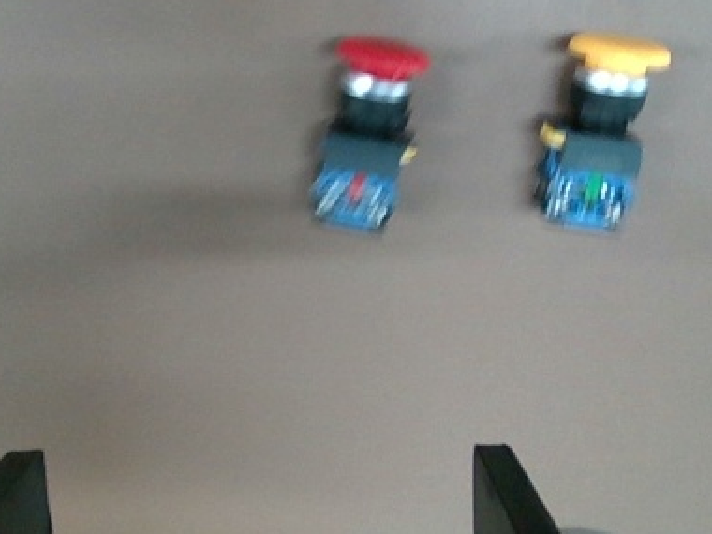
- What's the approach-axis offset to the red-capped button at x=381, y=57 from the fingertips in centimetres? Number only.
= 13.6
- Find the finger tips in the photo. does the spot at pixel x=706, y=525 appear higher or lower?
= lower
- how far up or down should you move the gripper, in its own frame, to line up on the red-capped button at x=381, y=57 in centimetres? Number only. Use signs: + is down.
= -10.0
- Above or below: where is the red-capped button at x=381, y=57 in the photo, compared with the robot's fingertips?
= above
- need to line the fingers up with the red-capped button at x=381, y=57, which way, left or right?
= right
